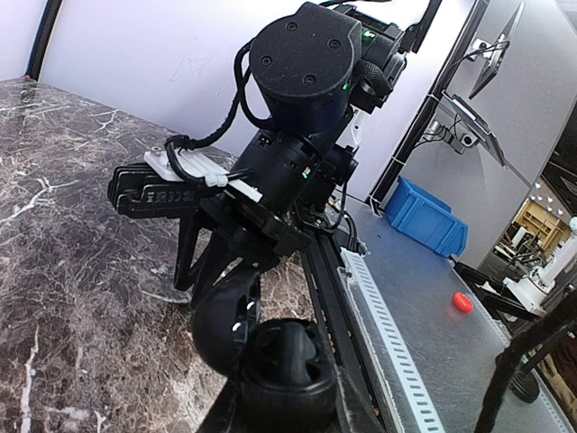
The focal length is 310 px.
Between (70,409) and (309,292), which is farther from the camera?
(309,292)

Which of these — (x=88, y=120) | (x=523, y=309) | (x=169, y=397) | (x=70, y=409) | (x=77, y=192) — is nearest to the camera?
(x=70, y=409)

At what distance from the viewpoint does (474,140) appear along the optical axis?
0.812 m

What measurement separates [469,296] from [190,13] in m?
0.923

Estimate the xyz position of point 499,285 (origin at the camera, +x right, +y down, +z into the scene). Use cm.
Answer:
(66.7, 20.5, 76.6)

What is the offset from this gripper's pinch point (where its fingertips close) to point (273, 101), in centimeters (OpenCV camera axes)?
(-0.7, -11.9, 7.3)

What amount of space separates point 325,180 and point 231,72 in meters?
0.356

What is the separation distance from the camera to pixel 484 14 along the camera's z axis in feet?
1.986

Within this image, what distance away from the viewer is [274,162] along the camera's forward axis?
0.715 feet

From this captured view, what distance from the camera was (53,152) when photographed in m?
0.342

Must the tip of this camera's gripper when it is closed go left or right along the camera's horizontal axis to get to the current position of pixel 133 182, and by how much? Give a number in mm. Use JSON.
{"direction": "left", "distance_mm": 84}

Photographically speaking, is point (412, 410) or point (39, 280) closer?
point (39, 280)

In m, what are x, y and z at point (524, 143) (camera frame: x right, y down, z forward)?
(1.050, -0.320, 1.022)

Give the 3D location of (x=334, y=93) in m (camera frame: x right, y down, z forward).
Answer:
(0.028, -0.065, 0.151)

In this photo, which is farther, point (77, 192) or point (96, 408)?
point (77, 192)

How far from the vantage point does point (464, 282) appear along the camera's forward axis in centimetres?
68.3

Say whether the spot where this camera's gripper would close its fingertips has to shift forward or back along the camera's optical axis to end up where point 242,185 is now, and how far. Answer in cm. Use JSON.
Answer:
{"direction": "forward", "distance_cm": 10.4}

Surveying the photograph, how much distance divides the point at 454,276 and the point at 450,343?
0.342m

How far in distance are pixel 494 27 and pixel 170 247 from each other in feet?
3.205

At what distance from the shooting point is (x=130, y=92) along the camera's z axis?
66.1 cm

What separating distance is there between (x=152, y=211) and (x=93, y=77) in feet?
2.327

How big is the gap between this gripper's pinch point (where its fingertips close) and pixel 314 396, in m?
0.036

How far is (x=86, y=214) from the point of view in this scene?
0.283m

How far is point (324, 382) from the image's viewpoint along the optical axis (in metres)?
0.064

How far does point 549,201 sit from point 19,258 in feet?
20.630

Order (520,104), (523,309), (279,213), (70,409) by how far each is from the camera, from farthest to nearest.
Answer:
1. (520,104)
2. (523,309)
3. (279,213)
4. (70,409)

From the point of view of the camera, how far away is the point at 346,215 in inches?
24.53
